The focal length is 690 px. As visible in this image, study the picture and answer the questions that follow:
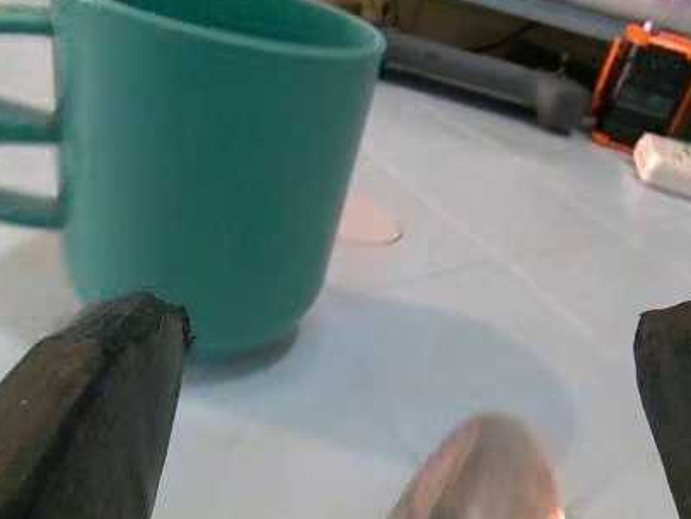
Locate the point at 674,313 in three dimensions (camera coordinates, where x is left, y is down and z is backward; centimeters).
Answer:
(-4.5, 0.7, -9.3)

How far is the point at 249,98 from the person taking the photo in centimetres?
15.1

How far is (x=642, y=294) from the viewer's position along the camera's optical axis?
1.032 ft

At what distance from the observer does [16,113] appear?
0.178m

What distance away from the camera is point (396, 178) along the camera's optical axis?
1.233ft

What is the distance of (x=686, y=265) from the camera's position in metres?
0.360

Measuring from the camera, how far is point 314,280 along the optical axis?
0.648 feet

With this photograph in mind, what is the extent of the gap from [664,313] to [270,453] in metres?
0.112

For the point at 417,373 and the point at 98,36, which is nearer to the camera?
the point at 98,36

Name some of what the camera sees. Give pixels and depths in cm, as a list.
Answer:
- mug (203,144): 15.6 cm

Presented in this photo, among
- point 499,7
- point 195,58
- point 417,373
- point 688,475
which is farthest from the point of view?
point 499,7

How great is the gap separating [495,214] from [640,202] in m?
0.137

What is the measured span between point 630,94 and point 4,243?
1.486 feet

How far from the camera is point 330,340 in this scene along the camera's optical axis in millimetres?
227

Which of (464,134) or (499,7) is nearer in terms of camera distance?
(464,134)

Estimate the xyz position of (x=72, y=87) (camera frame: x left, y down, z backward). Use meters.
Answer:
(0.062, -0.039, -0.165)

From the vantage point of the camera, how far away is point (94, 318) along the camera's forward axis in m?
0.080
